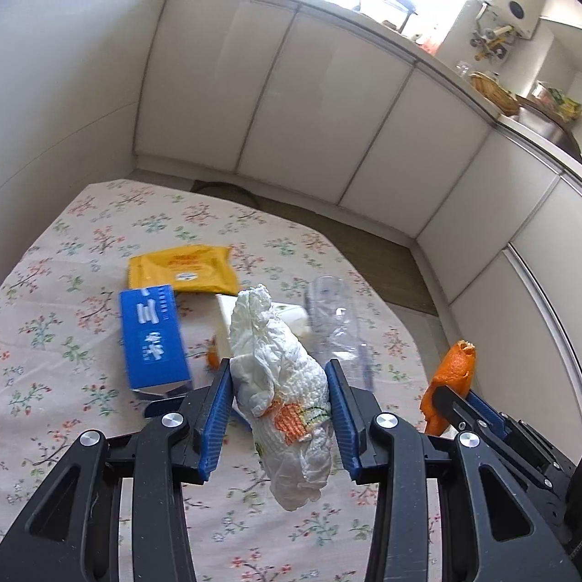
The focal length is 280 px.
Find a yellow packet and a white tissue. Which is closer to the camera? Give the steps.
Yellow packet: pixel (194, 269), depth ≈ 32.5 cm
White tissue: pixel (272, 370), depth ≈ 10.2 cm
Comparison: 10.2 < 32.5
Closer: white tissue
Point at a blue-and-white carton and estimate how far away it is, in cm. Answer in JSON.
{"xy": [158, 370], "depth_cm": 21.9}
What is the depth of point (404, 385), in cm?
35.2
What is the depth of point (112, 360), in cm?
24.2
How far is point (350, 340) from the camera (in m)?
0.305
